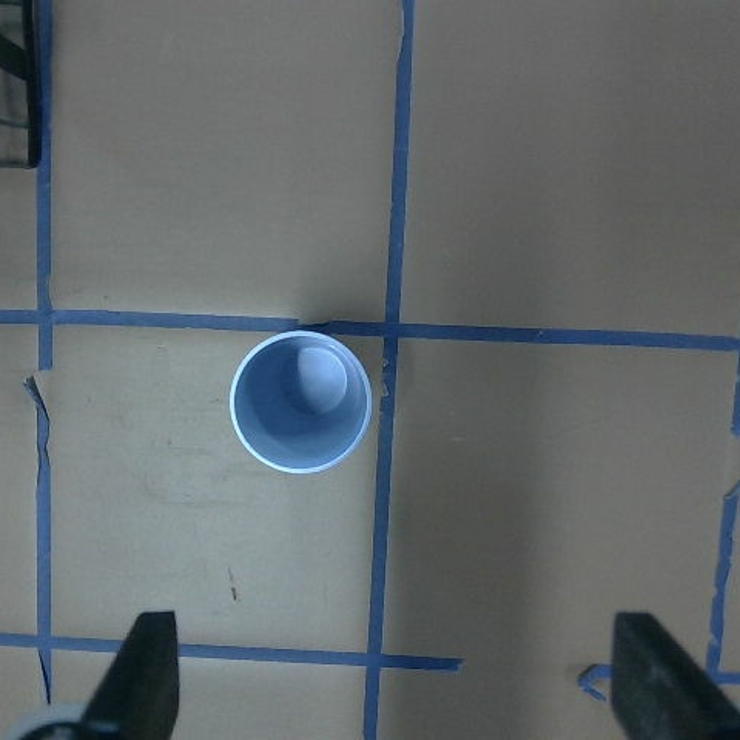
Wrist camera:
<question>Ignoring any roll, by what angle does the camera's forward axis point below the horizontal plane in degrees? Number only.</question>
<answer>84</answer>
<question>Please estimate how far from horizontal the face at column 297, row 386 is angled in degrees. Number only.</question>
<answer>2</answer>
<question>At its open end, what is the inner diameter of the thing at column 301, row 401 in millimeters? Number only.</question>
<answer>72</answer>
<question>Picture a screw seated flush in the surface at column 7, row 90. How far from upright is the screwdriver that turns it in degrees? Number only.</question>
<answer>5</answer>
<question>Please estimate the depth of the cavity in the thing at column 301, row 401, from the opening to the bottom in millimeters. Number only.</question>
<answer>102</answer>
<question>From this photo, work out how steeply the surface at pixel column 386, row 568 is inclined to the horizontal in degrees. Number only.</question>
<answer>0</answer>
